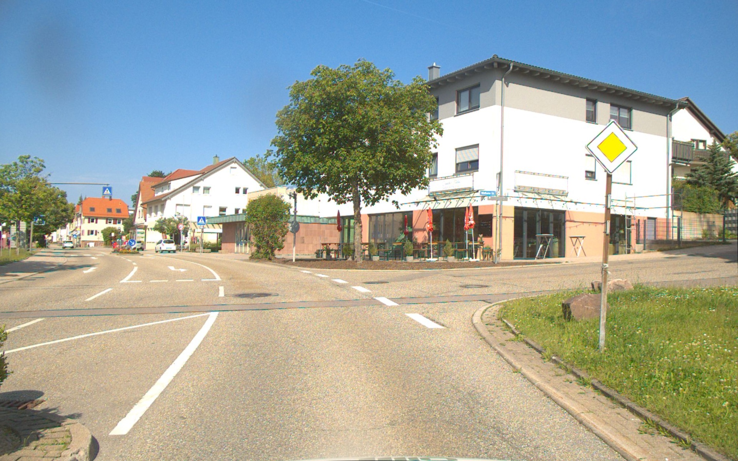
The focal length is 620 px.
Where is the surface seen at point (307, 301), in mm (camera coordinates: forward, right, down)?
(13980, -1516, 1614)

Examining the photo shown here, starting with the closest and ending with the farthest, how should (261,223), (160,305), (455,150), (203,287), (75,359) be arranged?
1. (75,359)
2. (160,305)
3. (203,287)
4. (455,150)
5. (261,223)

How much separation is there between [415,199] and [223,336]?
25.8 m

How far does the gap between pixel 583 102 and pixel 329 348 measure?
91.3 feet

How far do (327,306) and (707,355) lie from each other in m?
7.94

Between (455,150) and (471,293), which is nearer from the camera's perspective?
(471,293)

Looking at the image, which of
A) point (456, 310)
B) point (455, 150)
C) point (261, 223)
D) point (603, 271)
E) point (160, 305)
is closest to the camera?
point (456, 310)

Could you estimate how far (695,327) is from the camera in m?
8.04

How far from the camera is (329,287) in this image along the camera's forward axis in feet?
58.7

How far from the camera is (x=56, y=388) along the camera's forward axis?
6.27 metres

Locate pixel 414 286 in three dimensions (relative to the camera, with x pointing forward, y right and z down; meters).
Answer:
(17.34, 1.10, 1.58)

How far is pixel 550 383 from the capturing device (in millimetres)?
6242

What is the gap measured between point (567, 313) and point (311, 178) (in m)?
21.1

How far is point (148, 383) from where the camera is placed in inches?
255

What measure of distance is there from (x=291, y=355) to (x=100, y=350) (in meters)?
2.61

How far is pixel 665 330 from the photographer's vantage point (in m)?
8.04

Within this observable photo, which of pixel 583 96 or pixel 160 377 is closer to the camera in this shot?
pixel 160 377

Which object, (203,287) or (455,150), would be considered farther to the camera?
(455,150)

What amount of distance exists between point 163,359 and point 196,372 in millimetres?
982

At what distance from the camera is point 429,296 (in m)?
14.7

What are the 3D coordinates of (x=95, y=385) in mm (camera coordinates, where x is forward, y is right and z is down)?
(6342, -2859, 1552)

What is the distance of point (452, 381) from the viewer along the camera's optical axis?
21.3 ft

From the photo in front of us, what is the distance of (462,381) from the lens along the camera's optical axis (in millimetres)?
6463
